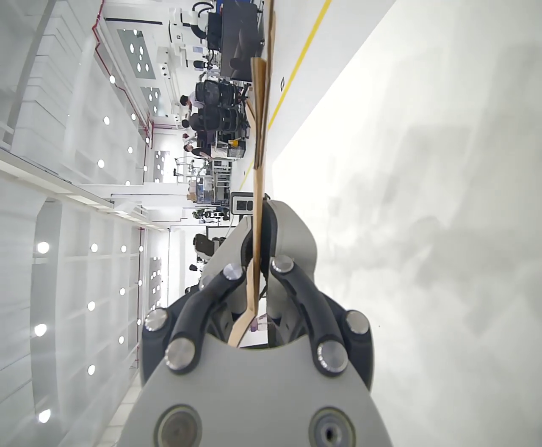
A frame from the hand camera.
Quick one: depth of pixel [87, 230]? 4.798 m
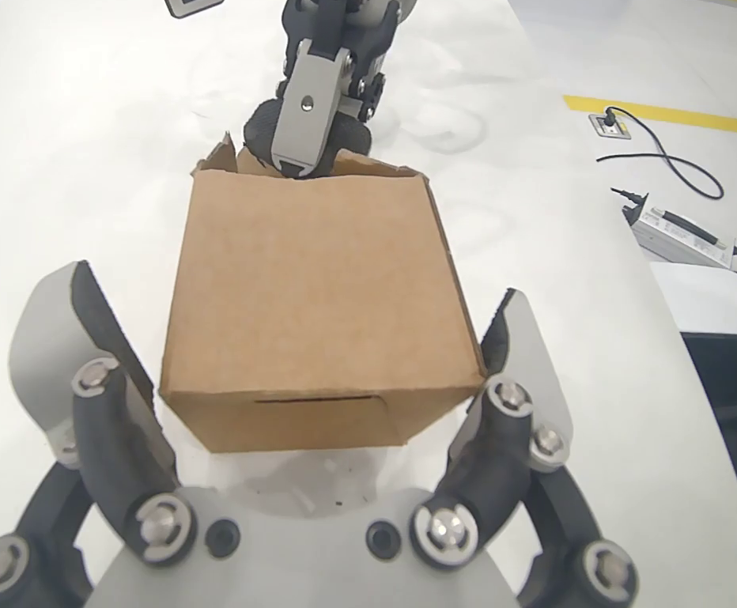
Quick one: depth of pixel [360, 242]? 0.115 m
